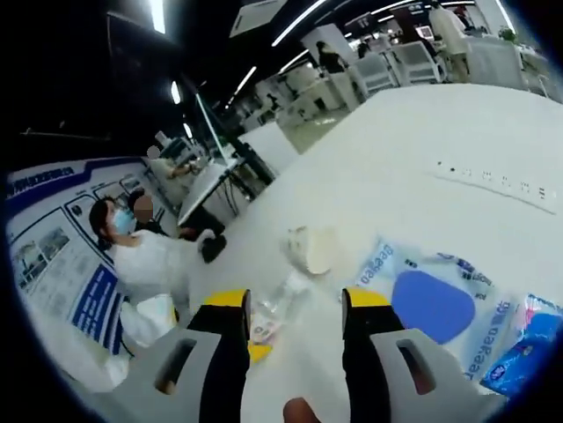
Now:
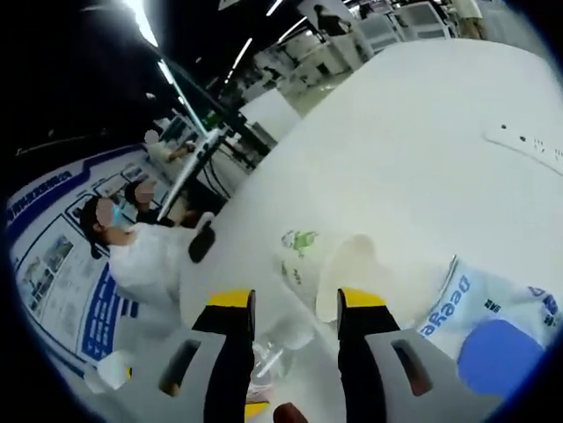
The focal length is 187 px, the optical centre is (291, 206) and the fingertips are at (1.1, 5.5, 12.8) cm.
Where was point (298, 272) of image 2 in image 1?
[299, 243]
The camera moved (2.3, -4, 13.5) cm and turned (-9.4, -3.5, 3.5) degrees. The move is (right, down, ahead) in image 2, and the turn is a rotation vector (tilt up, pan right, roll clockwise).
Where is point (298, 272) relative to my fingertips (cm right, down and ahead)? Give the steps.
Match in image 1: (299, 243)
Lens distortion: small
With the camera's turn undone = (299, 243) rotated by (9.4, 3.5, -3.5) degrees = (312, 211)
Parallax in y = 211 - 272 = -61 px
Pixels from centre = 211 - 206 = 5 px
Depth = (focal length · move down - pixels from centre · move ahead) / parallax = (187 · (-4) - 5 · 13.5) / (-61) = (-748 - 67.5) / (-61) = -815.5 / (-61) = 13.4 cm
Right of the camera ≈ 0.5 cm
Down from the camera ≈ 5.0 cm
From the fingertips = (right, down, depth) - fingertips = (0.5, 5.0, 13.4) - (1.1, 5.5, 12.8) = (-0.6, -0.5, 0.6) cm
Would the fingertips close on that exact spot? maybe
